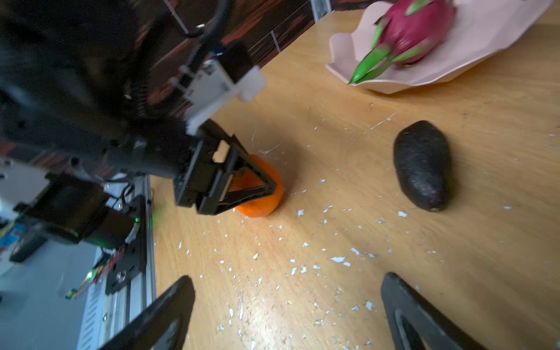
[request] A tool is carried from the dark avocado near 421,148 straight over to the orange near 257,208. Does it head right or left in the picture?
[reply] Left
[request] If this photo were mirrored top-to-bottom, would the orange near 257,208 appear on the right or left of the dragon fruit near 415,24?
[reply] Left
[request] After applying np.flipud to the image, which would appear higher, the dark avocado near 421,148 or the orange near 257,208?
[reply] The orange
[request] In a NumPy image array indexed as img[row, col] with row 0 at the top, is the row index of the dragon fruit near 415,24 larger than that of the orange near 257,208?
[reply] No
